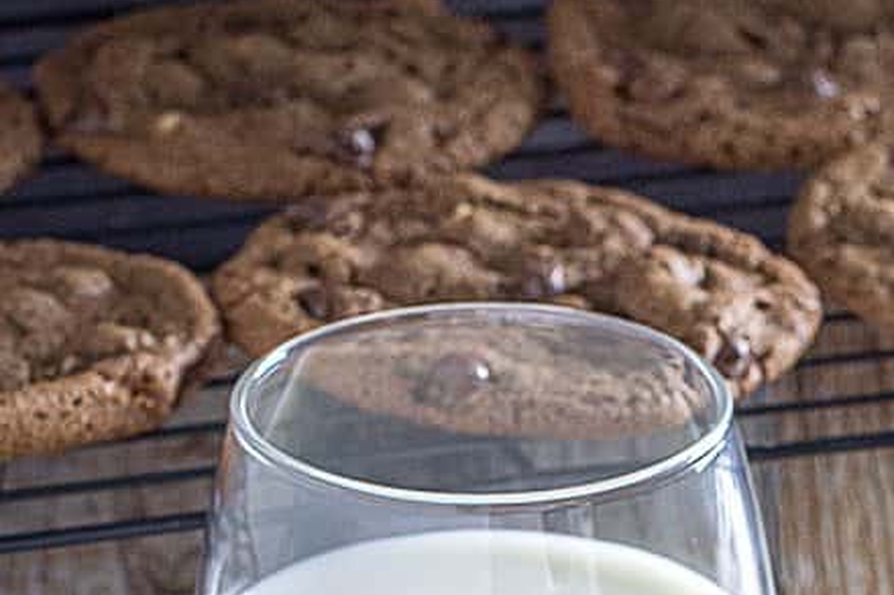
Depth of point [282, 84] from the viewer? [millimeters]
709 mm
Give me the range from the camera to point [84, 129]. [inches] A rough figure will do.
28 in
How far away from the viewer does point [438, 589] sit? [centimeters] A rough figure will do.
53 cm
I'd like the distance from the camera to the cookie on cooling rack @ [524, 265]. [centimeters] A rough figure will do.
64 cm
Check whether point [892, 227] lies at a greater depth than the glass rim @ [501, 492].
yes
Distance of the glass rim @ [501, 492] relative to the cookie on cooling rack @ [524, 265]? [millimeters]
94 mm
